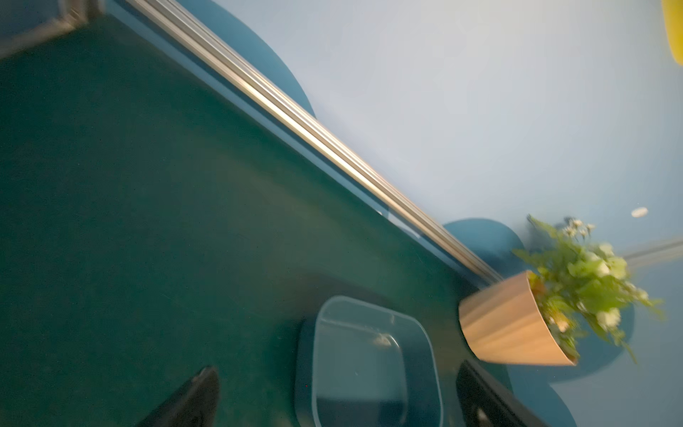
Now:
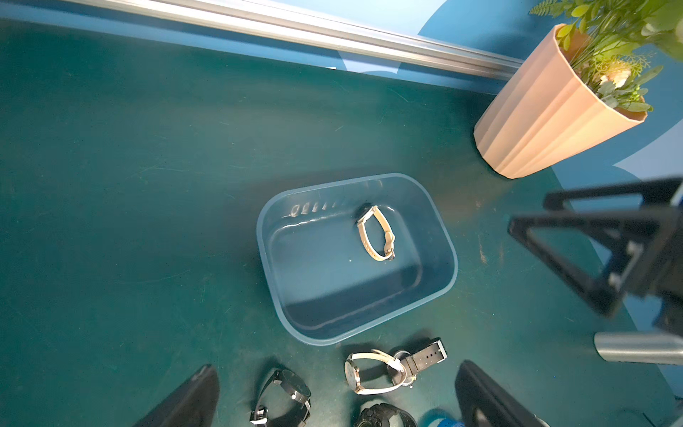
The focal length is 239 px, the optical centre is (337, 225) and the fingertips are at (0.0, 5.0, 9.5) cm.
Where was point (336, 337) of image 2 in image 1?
out of view
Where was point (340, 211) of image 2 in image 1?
[361, 326]
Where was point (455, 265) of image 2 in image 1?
[440, 421]
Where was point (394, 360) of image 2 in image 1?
out of view
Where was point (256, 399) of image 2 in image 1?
out of view
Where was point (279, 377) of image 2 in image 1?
out of view
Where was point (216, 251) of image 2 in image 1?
[263, 313]
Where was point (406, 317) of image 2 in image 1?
out of view
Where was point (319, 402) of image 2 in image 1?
out of view
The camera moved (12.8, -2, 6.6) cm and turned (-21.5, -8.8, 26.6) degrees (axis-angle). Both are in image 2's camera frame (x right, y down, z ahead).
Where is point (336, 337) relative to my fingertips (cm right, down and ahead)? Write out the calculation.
In image 1: out of view, so can't triangulate
Depth ≈ 24.0 cm
Right of the camera ≈ -0.1 cm
Down from the camera ≈ 10.6 cm
Offset = (right, down, depth) - fingertips = (-0.1, 10.6, 24.0) - (0.0, 5.0, 9.5) = (-0.1, 5.6, 14.5) cm
Would the fingertips close on that exact spot? no
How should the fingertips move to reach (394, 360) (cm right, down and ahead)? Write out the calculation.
In image 1: out of view, so can't triangulate
Depth ≈ 28.5 cm
Right of the camera ≈ 6.7 cm
Down from the camera ≈ 15.1 cm
Offset = (right, down, depth) - fingertips = (6.7, 15.1, 28.5) - (0.0, 5.0, 9.5) = (6.7, 10.1, 19.0) cm
Would the fingertips close on that exact spot? no
